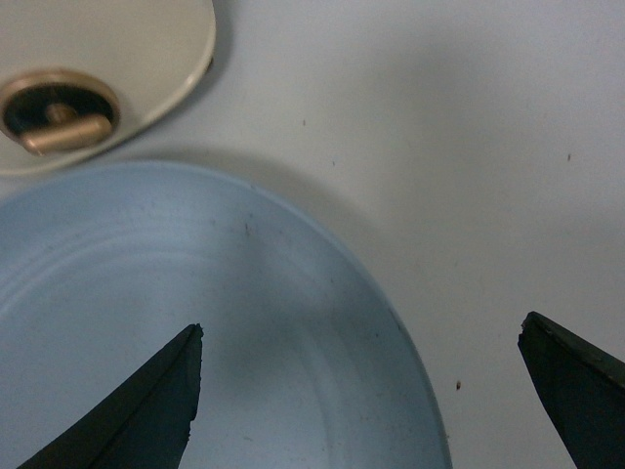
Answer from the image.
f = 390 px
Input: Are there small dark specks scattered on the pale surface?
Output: Yes, several dark specks
Input: Is the blue plate near (195, 283) sitting left or right of the fingertips?
Output: left
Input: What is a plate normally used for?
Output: Serving or holding food
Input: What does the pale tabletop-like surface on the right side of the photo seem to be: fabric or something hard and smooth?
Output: It seems to be made of a hard, smooth material.
Input: Along the approach vector, what's the offset from the TCP to the blue plate near (195, 283)? No need to be exact.
Output: 5cm
